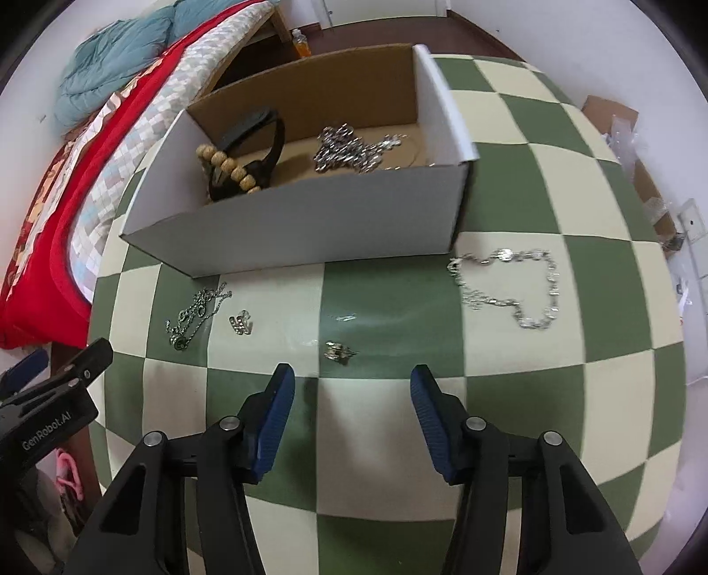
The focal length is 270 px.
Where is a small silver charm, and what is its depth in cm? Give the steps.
Position in the image: (339, 350)
Endpoints: (325, 348), (351, 357)
Size in pixels = sqrt((351 - 325)**2 + (357 - 348)**2) = 28 px
Actual size ~ 1.4 cm
Depth = focal length * actual size / size in pixels = 270 * 1.4 / 28 = 13.5 cm
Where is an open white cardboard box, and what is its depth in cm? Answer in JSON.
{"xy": [310, 230], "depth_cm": 12.1}
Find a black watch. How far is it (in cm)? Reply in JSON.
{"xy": [261, 146], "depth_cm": 19.4}
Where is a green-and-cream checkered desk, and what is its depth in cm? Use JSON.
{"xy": [390, 305], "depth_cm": 14.2}
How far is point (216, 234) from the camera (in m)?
0.119
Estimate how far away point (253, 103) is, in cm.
15.2
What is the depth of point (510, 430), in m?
0.111
